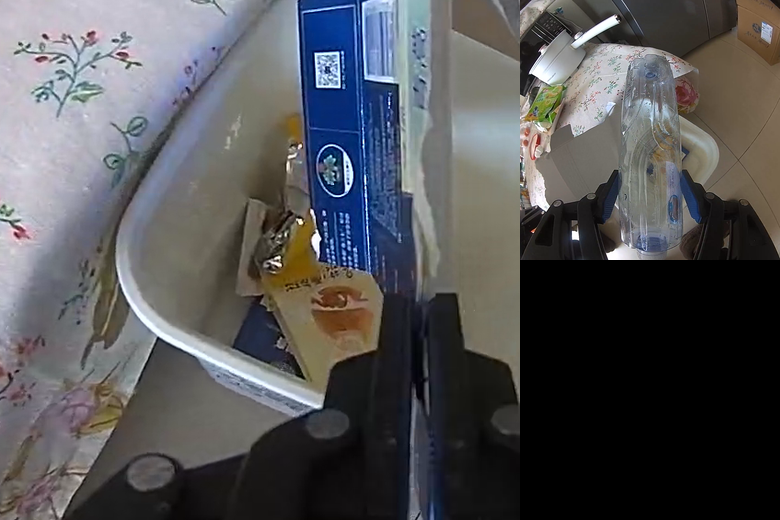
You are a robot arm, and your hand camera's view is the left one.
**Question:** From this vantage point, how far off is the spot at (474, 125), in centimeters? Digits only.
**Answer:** 33.8

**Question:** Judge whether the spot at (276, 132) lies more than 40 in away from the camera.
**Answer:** No.

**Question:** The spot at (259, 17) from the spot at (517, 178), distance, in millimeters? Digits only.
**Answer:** 211

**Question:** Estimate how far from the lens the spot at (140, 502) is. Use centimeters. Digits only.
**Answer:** 7.5

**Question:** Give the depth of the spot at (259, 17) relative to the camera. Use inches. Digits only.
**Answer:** 10.2

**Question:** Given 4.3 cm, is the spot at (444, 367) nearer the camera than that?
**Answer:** No.

